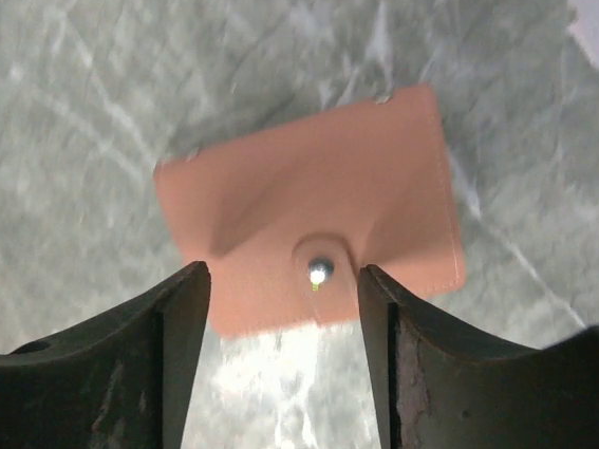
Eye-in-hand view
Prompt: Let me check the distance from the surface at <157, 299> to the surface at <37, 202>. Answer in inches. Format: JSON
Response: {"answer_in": 4.6}

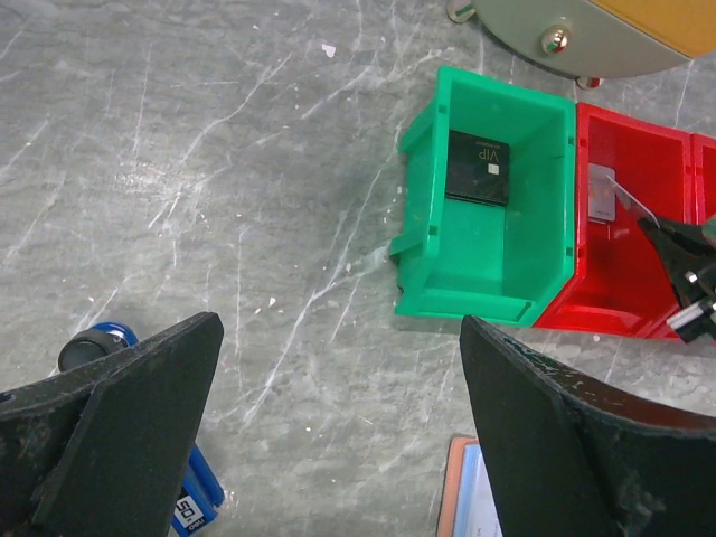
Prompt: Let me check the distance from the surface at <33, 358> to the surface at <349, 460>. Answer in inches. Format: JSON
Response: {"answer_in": 9.3}

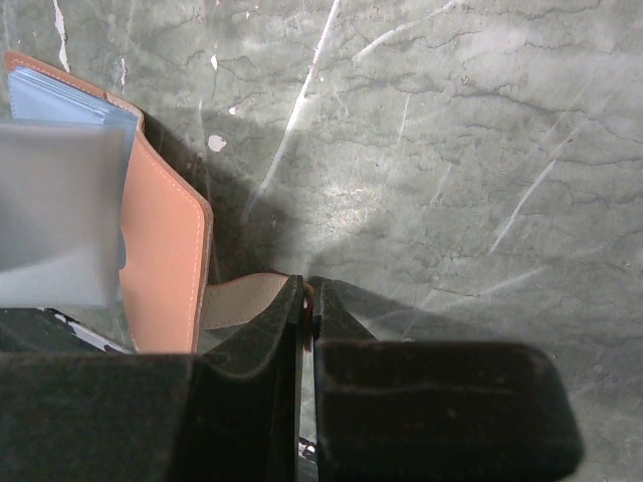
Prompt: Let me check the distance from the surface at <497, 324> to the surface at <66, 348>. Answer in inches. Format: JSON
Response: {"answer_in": 10.9}

